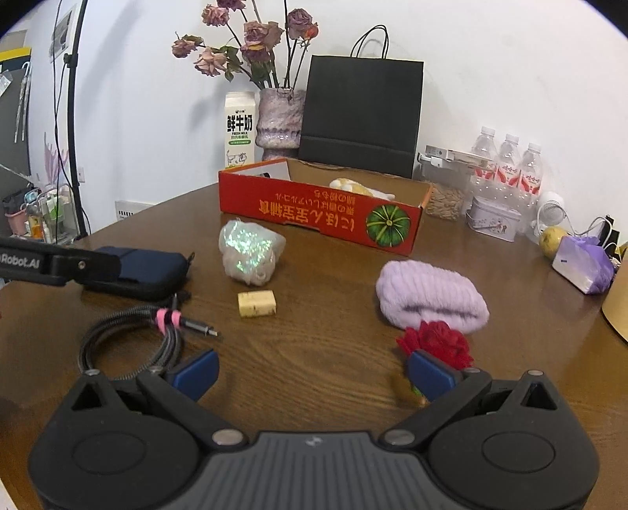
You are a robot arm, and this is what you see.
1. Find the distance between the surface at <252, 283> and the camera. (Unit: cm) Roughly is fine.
27 centimeters
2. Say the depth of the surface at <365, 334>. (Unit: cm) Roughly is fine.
24 centimeters
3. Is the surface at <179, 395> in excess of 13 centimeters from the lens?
nope
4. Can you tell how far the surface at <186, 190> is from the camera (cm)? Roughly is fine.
92 centimeters
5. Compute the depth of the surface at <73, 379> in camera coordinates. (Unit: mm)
155 millimeters
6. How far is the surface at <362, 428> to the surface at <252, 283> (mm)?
170 millimeters
